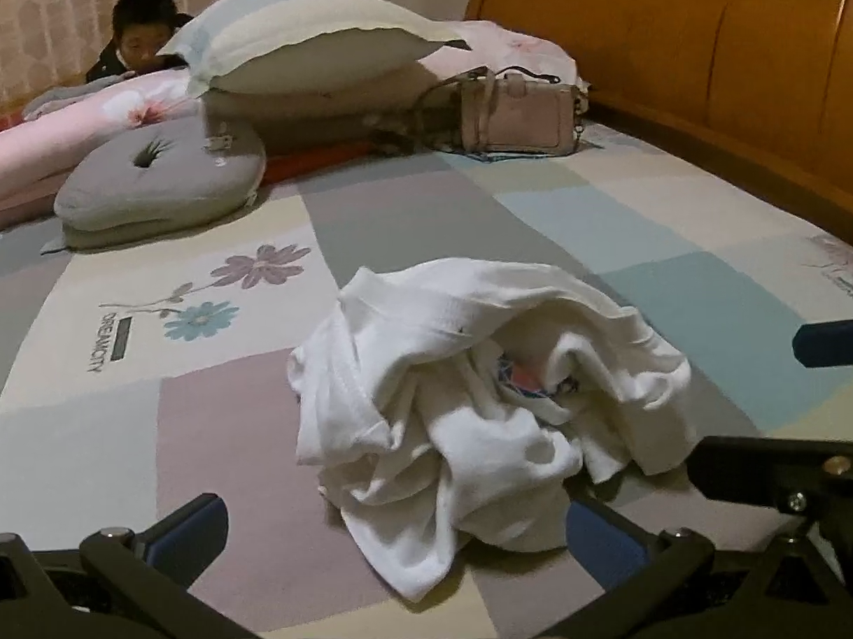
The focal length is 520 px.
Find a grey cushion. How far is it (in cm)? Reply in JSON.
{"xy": [159, 184], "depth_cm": 60.7}
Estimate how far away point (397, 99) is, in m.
0.85
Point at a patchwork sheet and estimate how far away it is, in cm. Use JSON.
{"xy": [123, 435], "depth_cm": 34.4}
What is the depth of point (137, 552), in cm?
9.2
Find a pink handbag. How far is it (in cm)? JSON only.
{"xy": [519, 113], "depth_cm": 79.0}
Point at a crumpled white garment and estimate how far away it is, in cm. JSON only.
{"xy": [474, 424], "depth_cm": 23.4}
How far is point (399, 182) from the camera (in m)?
0.71
